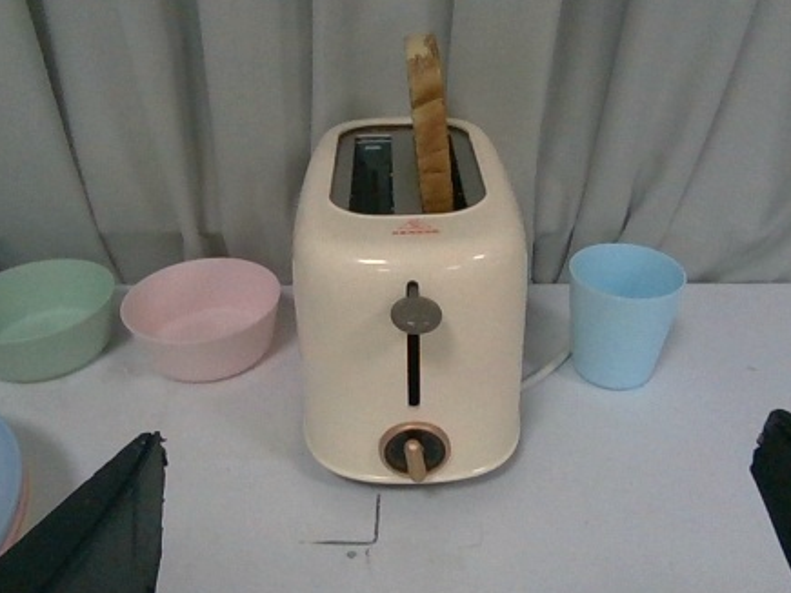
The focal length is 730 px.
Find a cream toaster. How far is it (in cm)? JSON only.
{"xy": [410, 297], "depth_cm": 35.7}
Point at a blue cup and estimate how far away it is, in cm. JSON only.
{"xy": [628, 330], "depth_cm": 47.4}
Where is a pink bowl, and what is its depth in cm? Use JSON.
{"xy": [202, 315], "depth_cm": 59.6}
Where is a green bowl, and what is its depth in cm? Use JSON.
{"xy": [33, 321], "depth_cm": 59.1}
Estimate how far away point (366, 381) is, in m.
0.39
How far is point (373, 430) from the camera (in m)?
0.40
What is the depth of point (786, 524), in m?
0.09
